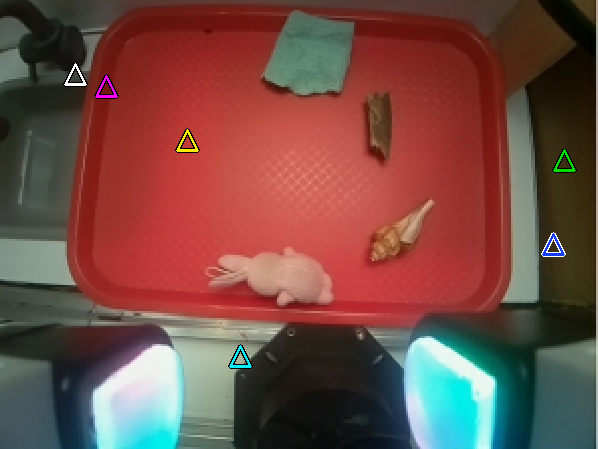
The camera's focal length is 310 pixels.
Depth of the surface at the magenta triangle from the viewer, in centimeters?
30.8
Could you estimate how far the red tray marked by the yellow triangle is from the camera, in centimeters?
30.7
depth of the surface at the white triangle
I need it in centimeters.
31.6
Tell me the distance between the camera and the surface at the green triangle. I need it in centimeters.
27.3
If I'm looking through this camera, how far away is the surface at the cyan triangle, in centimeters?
28.7
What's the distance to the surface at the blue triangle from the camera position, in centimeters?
28.9
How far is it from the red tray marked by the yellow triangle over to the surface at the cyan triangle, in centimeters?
21.7
